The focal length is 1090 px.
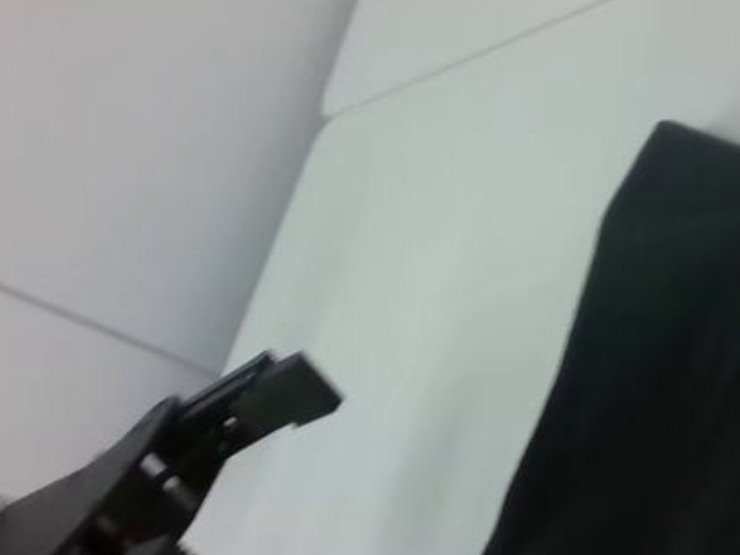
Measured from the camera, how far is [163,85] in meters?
0.870

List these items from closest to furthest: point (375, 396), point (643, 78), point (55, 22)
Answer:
point (643, 78) < point (375, 396) < point (55, 22)

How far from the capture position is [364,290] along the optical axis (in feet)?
2.219

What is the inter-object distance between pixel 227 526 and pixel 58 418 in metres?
0.203

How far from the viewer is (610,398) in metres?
0.422

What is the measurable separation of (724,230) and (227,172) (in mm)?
548

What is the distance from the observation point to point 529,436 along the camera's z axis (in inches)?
17.97

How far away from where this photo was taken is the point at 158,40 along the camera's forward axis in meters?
0.868

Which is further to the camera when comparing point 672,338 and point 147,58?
point 147,58

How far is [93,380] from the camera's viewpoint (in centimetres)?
84.9

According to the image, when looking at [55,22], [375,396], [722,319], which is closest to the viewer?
[722,319]

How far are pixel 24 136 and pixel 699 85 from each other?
0.528 m

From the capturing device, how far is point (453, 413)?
52.3 cm

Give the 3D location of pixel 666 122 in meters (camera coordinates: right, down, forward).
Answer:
(0.128, -0.067, 0.473)

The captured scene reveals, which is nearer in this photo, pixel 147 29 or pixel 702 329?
pixel 702 329

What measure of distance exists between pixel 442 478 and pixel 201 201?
442mm

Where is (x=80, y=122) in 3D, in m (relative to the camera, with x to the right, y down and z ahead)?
(-0.214, -0.115, 0.842)

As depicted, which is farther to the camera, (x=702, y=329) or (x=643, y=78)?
(x=643, y=78)

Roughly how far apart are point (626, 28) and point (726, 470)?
0.847 ft

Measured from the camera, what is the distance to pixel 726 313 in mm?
388

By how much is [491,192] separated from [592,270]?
0.129 metres

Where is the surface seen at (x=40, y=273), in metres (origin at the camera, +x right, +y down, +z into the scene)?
(-0.242, -0.002, 0.832)

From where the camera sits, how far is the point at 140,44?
86.1 cm
